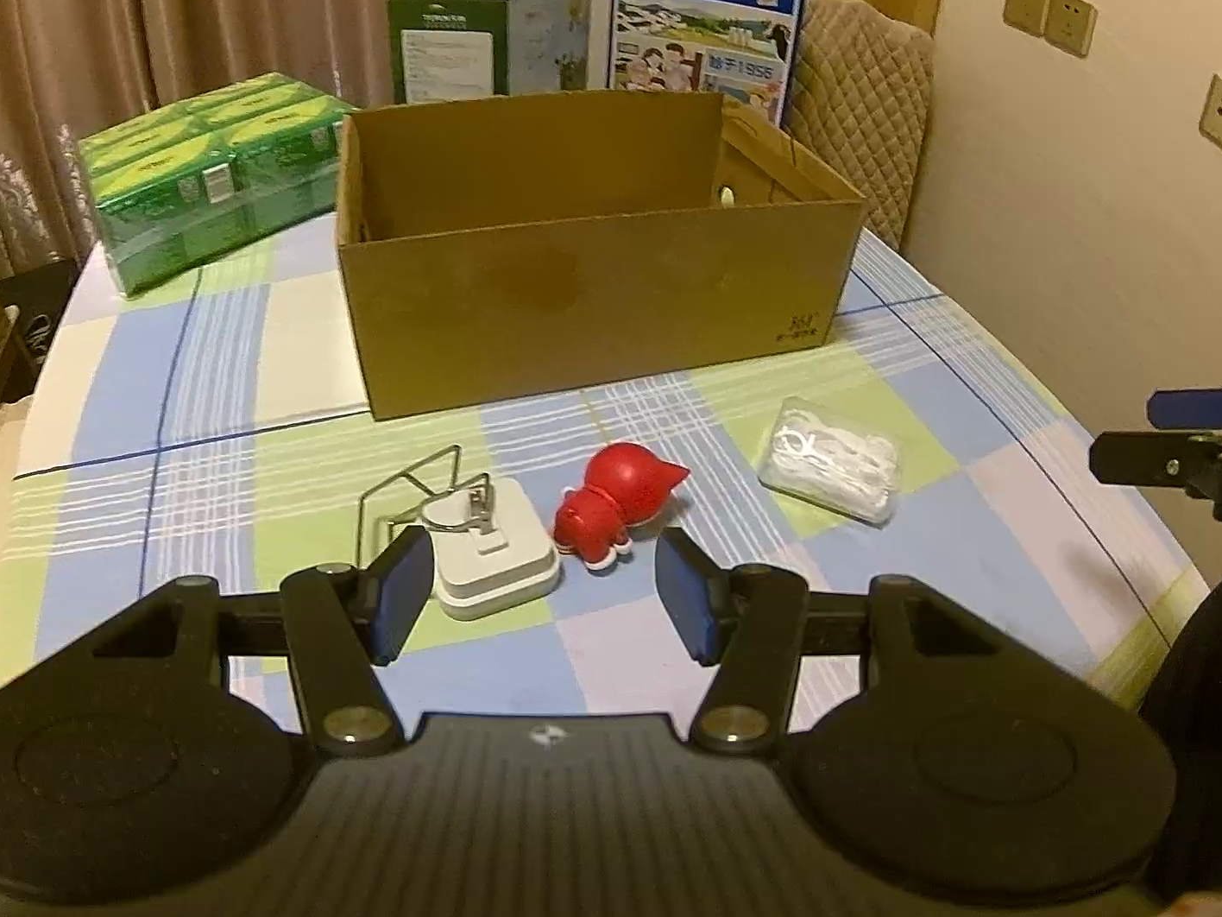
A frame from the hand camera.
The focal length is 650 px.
**Question:** Would a sticker reading 'bigger of the pair' be misplaced if it went on the red cat-like figurine rather than the brown cardboard box at (527, 244)?
**Answer:** yes

**Question:** If I'm setting the brown cardboard box at (527, 244) down, will it need less room than the red cat-like figurine?
**Answer:** no

